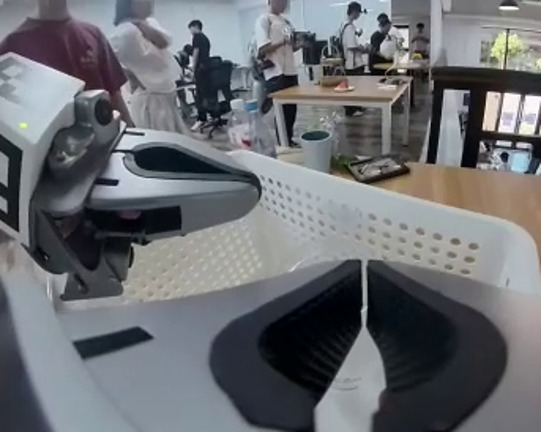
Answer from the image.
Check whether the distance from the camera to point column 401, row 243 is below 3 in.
no
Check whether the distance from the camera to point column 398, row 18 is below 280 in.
yes
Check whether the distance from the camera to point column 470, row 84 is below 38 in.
yes
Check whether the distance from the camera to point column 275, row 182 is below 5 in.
no
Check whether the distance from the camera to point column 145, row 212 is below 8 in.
yes
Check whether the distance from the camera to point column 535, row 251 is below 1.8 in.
no
